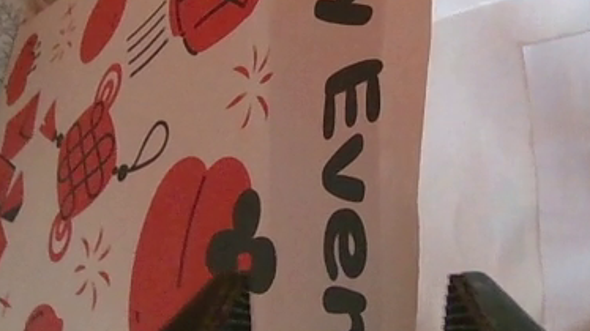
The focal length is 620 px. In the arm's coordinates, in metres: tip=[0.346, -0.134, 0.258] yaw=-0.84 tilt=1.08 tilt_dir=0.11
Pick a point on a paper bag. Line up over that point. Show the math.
Paper bag: pixel (327, 109)
Going straight down, the gripper lands at: (351, 299)
Error right in the picture ≈ 0.007 m, after correcting for the viewing angle (in raw pixels, the point is left of the landing spot)
Error up in the picture ≈ 0.036 m
Picture right, in the arm's axes = (cos(yaw), sin(yaw)) = (cos(-0.84), sin(-0.84)) = (0.667, -0.745)
Picture up, in the arm's axes = (-sin(yaw), cos(yaw)) = (0.745, 0.667)
Move = error right * picture right + error up * picture up = 0.007 * (0.667, -0.745) + 0.036 * (0.745, 0.667) = (0.031, 0.019) m
Goal = tip + move = (0.346, -0.134) + (0.031, 0.019) = (0.377, -0.115) m
Distance to move = sqrt(0.031^2 + 0.019^2) = 0.036 m
Already lined up (within 0.02 m)? 0.036 >= 0.02, so no
